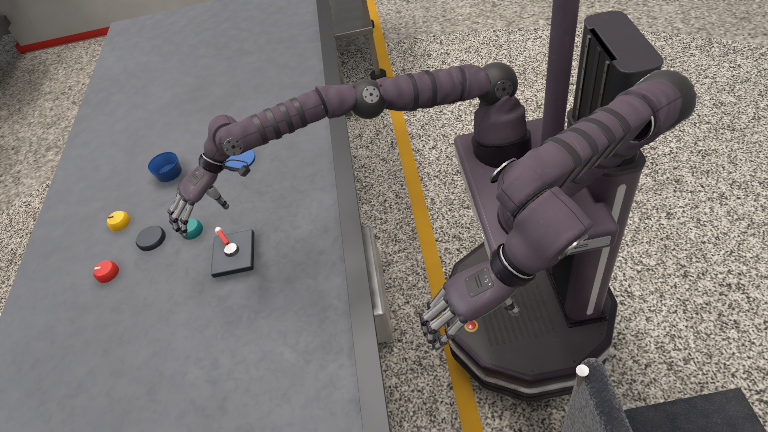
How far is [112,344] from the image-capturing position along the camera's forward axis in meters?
1.458

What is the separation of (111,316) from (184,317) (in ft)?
0.727

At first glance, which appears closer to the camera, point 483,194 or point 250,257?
point 483,194

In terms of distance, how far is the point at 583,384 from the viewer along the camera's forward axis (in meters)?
1.065

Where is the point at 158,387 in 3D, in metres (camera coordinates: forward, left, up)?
(1.355, 0.560, -0.426)

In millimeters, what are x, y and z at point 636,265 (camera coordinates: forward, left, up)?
(2256, -1044, -205)

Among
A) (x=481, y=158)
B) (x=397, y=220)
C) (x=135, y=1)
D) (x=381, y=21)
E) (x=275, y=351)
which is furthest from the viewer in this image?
(x=135, y=1)

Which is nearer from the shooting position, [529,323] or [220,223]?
[220,223]

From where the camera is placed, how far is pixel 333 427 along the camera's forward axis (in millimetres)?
1223

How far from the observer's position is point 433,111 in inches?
121.38

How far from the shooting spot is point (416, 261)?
2440mm

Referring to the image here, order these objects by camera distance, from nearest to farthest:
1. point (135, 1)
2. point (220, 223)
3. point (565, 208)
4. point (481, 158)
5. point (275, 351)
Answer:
point (565, 208) < point (275, 351) < point (481, 158) < point (220, 223) < point (135, 1)

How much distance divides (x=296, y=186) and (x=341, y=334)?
1.847 feet

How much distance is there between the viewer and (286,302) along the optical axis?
145.9 cm

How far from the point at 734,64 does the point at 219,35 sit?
2.677 m

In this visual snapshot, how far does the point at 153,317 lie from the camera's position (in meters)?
1.494

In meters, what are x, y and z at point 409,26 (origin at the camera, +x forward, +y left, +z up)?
(3.688, -0.172, 1.281)

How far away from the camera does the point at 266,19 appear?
2456mm

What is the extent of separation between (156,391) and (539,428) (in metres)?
1.275

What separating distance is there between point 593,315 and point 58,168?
77.26 inches

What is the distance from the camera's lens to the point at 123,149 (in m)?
2.001

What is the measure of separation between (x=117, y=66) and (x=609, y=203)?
2105 mm

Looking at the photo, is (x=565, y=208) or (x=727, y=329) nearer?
(x=565, y=208)
